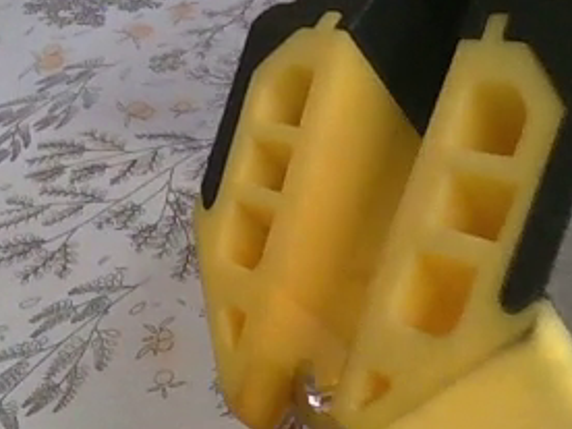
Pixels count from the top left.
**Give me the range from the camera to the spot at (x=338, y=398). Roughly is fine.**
107 millimeters

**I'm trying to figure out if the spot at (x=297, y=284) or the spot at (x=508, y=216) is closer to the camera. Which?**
The spot at (x=508, y=216)

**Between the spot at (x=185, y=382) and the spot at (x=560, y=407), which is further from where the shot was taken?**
The spot at (x=185, y=382)

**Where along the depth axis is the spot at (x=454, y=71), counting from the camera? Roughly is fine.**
107 millimeters

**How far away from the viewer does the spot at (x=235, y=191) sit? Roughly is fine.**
133 millimeters

